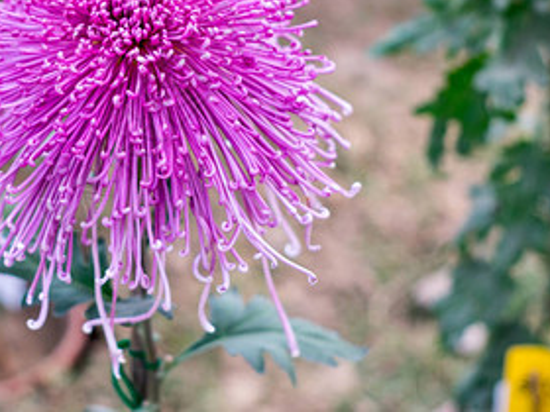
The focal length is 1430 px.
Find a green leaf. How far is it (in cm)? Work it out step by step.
Location: (266, 336)
Opposite edges: (211, 322), (364, 352)
Span in pixels = sqrt((364 - 211)**2 + (352 - 322)**2) = 156 px
True span ~ 5.2 cm
Distance from the camera = focal length * true span / span in pixels = 1430 * 5.2 / 156 = 47.7 cm
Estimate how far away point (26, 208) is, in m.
0.436
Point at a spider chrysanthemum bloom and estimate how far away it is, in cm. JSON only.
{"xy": [142, 110], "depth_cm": 42.9}
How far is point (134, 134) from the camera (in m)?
0.418
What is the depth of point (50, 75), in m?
0.426
